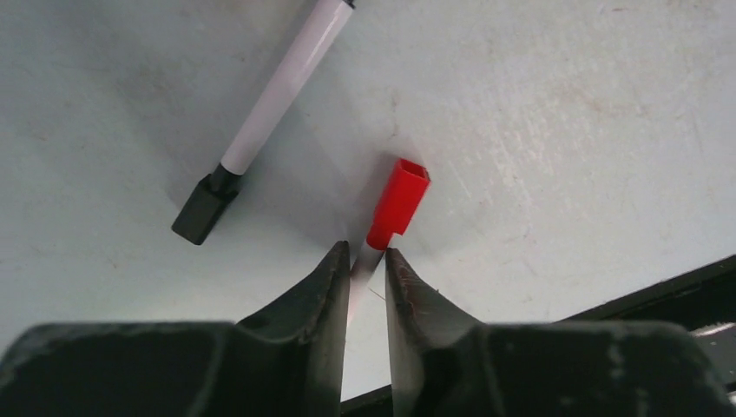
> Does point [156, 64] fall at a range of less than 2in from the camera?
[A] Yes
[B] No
[B]
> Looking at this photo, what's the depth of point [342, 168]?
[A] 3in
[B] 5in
[B]
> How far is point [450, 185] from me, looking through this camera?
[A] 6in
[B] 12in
[A]
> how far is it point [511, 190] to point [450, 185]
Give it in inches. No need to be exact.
1in
